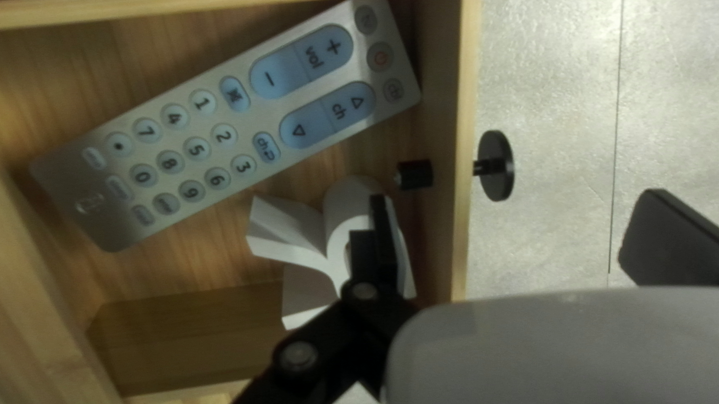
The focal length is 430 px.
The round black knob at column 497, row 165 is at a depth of 18 centimeters.
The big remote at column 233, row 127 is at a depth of 17 centimeters.
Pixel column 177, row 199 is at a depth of 18 centimeters.
